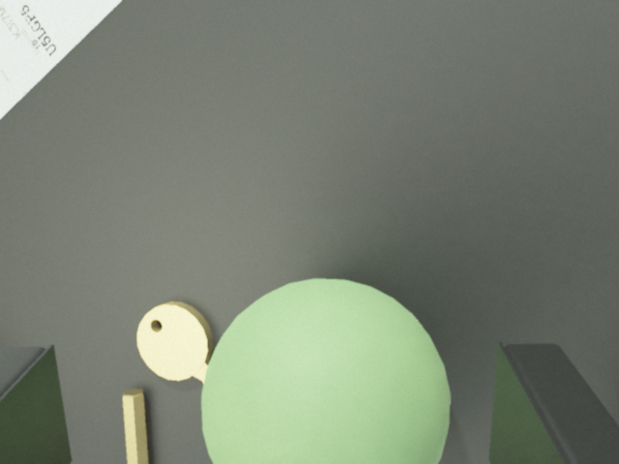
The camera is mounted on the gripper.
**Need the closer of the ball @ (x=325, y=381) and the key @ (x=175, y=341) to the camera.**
the ball

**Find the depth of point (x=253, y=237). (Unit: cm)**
around 17.4 cm

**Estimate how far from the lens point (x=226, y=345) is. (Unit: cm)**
around 13.2 cm

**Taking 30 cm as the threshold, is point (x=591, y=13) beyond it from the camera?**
no

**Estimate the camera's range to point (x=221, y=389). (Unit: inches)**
around 5.0 in

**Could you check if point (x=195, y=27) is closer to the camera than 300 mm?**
yes

